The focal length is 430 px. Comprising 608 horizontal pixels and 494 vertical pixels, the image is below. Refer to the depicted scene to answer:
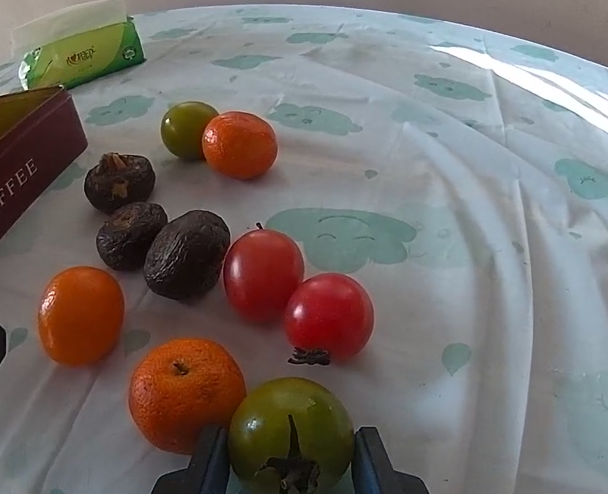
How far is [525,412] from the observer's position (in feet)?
0.43

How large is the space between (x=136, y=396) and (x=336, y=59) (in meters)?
0.35

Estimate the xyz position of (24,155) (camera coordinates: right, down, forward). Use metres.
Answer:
(-0.172, -0.066, 0.226)

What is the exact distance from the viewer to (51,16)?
36.2cm

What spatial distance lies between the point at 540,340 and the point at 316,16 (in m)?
0.50

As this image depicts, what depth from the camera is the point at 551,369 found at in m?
0.14

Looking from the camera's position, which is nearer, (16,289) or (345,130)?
(16,289)

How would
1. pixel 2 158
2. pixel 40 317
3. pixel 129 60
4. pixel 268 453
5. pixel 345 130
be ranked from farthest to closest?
1. pixel 129 60
2. pixel 345 130
3. pixel 2 158
4. pixel 40 317
5. pixel 268 453

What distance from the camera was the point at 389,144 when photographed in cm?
26.0

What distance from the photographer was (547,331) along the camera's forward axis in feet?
0.51

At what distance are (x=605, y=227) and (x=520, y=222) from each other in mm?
60

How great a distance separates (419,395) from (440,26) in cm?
51.3

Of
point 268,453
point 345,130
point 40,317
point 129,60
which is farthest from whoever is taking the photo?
point 129,60

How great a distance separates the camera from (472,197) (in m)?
0.22

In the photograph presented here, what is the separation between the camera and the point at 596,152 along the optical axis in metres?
0.27

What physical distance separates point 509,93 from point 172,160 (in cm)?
28.7

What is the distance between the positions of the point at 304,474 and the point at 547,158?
256 millimetres

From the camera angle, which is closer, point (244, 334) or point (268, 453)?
point (268, 453)

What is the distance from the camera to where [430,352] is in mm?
153

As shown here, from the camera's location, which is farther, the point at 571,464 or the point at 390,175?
the point at 390,175

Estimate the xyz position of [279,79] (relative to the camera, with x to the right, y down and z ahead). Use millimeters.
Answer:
(-19, -142, 343)

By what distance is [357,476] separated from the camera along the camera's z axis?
0.10m

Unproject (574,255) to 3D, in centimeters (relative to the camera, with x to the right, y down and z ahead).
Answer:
(13.7, -0.2, 18.8)
